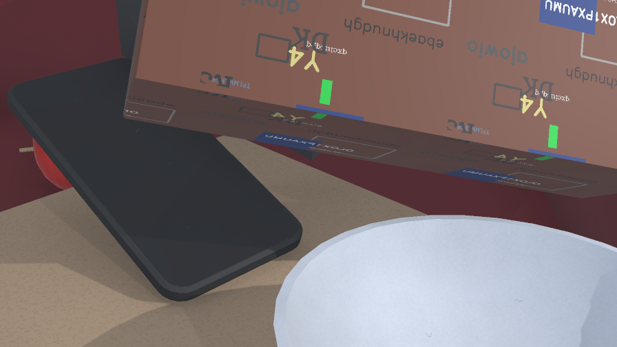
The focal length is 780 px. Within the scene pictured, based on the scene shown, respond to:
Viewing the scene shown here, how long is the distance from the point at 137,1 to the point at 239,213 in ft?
0.383

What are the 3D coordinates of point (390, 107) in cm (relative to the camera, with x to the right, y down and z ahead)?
(2.7, -2.2, 25.5)

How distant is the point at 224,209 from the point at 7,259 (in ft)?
0.307

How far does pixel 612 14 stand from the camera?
0.284 meters

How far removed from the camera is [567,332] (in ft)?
0.853

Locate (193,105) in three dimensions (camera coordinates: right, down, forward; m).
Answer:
(-0.038, -0.023, 0.260)

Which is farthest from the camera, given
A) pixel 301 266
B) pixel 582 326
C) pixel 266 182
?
pixel 266 182

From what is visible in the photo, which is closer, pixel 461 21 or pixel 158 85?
pixel 158 85

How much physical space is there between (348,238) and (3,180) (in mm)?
334

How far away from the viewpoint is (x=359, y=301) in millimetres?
252

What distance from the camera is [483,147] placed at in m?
0.269

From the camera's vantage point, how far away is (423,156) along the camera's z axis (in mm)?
298

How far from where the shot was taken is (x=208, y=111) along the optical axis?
267 millimetres

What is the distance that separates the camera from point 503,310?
0.878ft

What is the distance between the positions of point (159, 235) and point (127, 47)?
124 millimetres

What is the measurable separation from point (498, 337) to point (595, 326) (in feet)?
0.104

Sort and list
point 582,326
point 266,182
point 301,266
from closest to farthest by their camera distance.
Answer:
point 301,266 → point 582,326 → point 266,182

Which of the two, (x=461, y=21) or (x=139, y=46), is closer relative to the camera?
(x=139, y=46)

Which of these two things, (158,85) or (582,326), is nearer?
(158,85)

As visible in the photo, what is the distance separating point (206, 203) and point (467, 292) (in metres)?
0.119

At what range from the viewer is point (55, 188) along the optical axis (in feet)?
1.649

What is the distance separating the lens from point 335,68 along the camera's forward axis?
0.824 ft

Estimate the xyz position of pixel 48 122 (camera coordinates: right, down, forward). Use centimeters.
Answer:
(-11.6, -2.3, 34.8)
